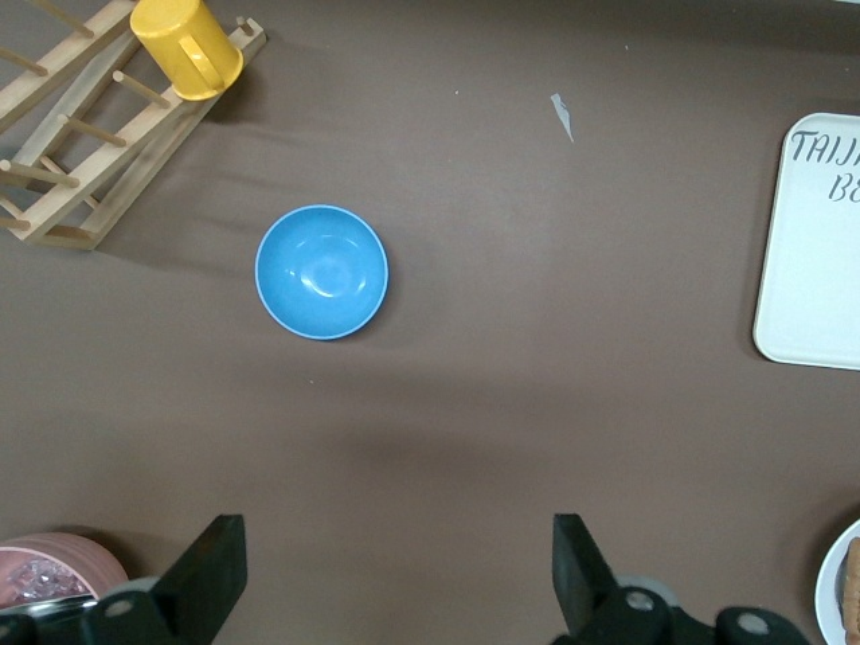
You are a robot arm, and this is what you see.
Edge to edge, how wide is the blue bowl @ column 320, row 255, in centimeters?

~13.5 centimeters

